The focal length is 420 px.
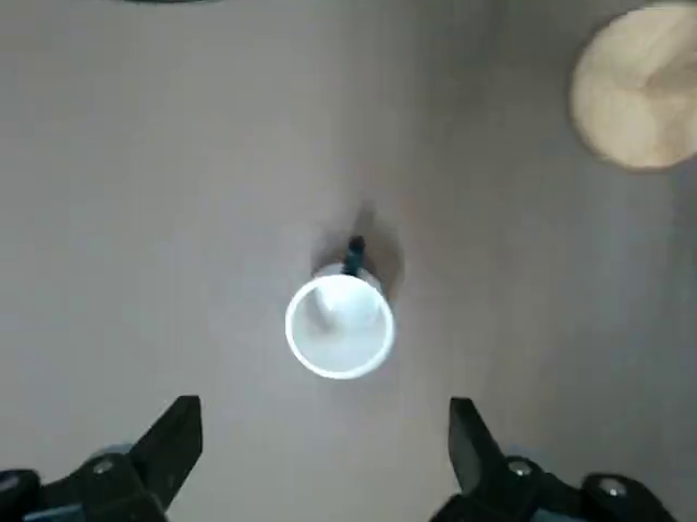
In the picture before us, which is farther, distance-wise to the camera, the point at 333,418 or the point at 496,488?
the point at 333,418

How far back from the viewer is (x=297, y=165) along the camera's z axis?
1.406ft

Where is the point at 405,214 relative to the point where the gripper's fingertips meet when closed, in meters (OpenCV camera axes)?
(0.065, -0.104, 0.279)

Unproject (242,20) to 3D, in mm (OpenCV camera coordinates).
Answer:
(-104, -239, 405)

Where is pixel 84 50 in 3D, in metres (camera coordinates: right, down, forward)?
(-0.263, -0.214, 0.414)

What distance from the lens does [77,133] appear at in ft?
1.405

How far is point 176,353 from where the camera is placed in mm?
469

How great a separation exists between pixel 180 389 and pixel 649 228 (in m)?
0.533

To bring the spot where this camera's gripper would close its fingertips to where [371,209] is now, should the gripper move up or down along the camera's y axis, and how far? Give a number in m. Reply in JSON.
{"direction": "up", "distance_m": 0.110}

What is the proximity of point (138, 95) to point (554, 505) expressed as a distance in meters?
0.474

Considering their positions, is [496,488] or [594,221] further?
[594,221]

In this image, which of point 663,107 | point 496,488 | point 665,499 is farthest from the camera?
point 665,499

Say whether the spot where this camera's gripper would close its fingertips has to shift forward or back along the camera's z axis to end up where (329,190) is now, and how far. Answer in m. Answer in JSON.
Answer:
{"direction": "forward", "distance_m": 0.276}

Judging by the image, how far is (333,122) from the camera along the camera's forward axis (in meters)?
0.420

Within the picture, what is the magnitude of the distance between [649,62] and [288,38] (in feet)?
1.130

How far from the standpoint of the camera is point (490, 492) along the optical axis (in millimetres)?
87

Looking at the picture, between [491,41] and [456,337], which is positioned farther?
[456,337]

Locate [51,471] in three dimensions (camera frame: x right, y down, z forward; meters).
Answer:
(-0.356, 0.244, 0.500)

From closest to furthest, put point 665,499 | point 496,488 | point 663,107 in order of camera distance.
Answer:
point 496,488 < point 663,107 < point 665,499

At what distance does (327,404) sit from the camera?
1.560 feet

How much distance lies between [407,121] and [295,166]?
12.1 cm

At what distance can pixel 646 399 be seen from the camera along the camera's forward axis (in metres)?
0.463

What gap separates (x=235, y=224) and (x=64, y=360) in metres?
0.256

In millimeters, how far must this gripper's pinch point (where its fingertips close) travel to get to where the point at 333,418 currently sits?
344

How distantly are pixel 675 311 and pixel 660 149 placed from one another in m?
0.172

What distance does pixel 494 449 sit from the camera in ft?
0.352

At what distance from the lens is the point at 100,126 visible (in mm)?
427
